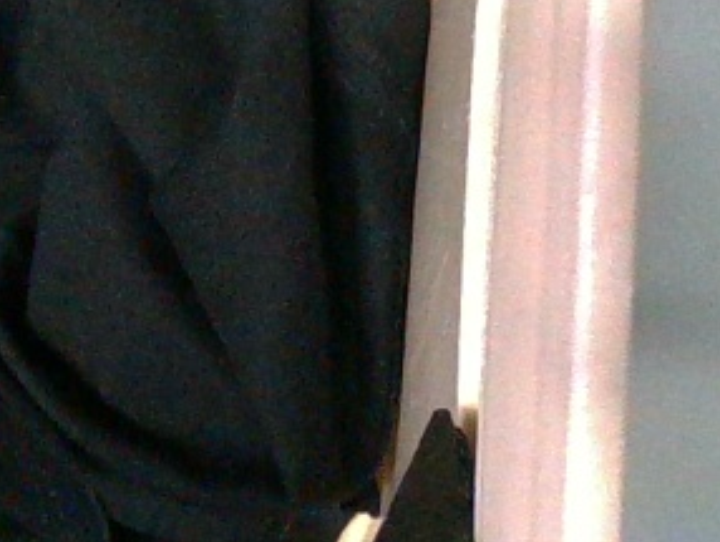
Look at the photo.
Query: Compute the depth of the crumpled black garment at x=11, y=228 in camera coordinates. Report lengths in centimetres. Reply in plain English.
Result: Depth: 23.3 cm.
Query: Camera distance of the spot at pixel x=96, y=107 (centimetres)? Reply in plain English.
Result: 21.3 cm from the camera.
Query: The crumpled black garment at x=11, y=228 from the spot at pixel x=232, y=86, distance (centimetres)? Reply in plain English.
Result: Somewhere around 6.8 cm.
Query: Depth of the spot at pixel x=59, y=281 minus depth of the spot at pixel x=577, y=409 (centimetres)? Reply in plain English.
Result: by 15.7 cm
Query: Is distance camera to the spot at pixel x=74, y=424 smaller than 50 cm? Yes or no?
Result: Yes.
